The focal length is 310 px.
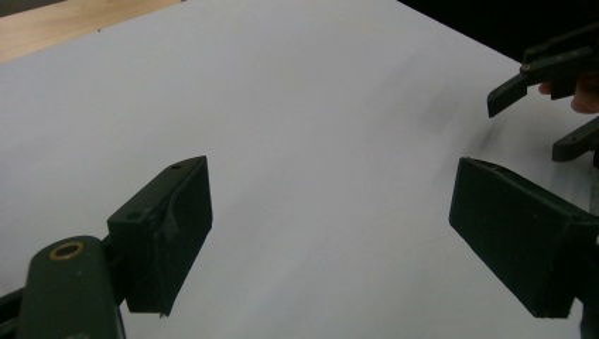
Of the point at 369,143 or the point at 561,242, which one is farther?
the point at 369,143

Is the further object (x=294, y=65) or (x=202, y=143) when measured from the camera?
(x=294, y=65)

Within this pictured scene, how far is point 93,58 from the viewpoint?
0.954 ft

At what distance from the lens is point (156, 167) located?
237 mm

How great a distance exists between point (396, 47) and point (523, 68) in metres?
0.17

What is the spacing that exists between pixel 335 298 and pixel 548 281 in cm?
15.5

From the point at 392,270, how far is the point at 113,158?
0.23 m

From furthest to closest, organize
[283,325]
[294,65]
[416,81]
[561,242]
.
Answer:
[416,81]
[294,65]
[283,325]
[561,242]

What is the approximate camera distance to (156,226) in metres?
0.07

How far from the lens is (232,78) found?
0.31 m

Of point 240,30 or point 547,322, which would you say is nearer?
point 547,322

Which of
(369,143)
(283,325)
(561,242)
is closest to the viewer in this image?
(561,242)

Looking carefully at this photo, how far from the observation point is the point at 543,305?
0.07m

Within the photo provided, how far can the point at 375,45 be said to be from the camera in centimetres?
40.2

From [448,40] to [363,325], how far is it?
0.42 m

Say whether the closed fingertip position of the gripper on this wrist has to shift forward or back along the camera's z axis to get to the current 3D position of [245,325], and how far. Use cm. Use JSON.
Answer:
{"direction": "forward", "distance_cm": 7.4}

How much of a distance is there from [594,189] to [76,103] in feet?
1.66

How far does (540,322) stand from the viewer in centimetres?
22.5

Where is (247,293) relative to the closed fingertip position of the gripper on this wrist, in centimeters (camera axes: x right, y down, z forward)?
(-4.3, 7.7, 8.5)

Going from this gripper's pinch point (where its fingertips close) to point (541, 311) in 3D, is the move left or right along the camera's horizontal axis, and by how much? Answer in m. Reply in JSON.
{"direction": "right", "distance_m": 0.046}

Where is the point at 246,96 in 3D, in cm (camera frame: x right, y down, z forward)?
(-5.2, -7.1, 30.0)

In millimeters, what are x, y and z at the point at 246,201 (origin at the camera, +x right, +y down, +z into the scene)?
(-40, 24, 235)

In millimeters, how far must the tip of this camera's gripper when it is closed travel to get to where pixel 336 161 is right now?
166

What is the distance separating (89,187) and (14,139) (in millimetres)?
73

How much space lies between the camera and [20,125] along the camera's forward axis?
0.23 meters

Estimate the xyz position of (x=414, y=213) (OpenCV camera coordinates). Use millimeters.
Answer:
(97, 38, 259)

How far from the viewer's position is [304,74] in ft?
1.11
